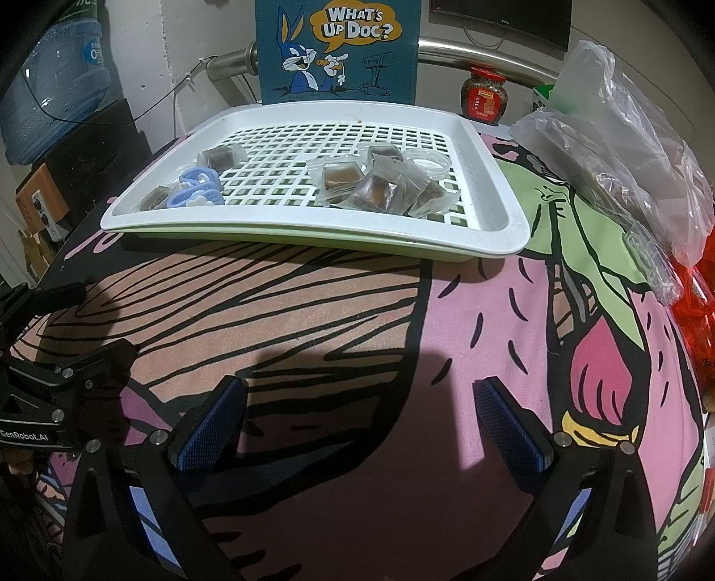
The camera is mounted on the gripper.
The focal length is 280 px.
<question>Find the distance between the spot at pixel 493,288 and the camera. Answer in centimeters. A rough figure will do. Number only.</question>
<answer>15</answer>
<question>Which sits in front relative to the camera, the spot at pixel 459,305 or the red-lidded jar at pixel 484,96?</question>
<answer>spot at pixel 459,305</answer>
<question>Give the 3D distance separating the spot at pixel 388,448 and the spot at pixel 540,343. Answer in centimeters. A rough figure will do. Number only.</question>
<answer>10</answer>
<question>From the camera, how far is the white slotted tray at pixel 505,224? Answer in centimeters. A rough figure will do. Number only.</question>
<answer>14</answer>
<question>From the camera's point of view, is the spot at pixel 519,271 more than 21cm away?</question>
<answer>no</answer>
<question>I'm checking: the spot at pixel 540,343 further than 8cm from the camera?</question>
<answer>yes</answer>
